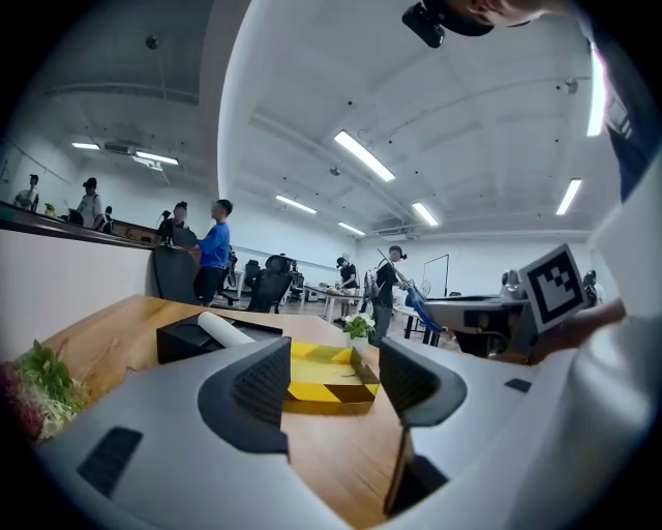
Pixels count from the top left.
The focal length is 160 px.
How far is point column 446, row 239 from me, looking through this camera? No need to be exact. Roughly 433 centimetres from the viewpoint.
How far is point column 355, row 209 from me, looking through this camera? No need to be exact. Roughly 509 centimetres from the viewpoint.
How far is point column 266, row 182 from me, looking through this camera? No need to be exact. Roughly 406 centimetres from the viewpoint.
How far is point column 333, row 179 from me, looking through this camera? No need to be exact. Roughly 370 centimetres from the viewpoint.
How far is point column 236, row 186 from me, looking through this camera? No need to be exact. Roughly 419 centimetres from the viewpoint.
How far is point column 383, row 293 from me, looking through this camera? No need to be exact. Roughly 212 centimetres from the viewpoint.
